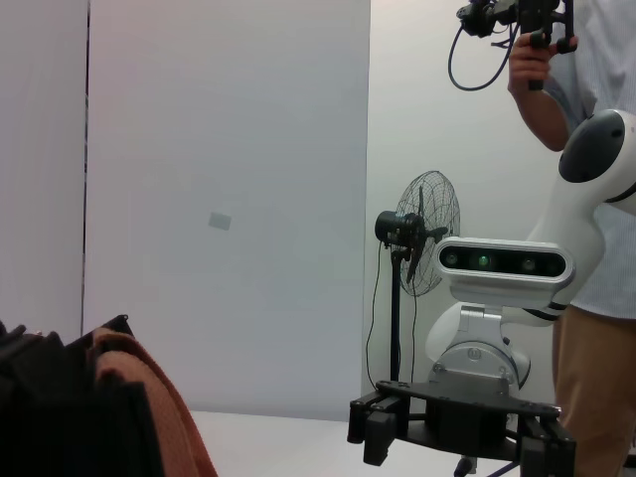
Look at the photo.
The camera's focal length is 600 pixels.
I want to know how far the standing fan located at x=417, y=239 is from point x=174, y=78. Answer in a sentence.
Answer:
I get 191 cm.
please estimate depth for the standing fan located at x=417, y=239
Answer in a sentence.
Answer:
That's 263 cm.
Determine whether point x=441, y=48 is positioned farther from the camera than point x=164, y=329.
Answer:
yes
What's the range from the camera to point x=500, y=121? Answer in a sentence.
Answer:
The camera is 244 cm from point x=500, y=121.
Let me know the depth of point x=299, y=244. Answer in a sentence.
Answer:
It's roughly 83 cm from the lens.
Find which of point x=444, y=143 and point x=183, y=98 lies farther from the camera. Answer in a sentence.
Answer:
Point x=444, y=143, it's more distant.
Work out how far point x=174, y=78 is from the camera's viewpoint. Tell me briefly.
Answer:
Close to 85 cm.
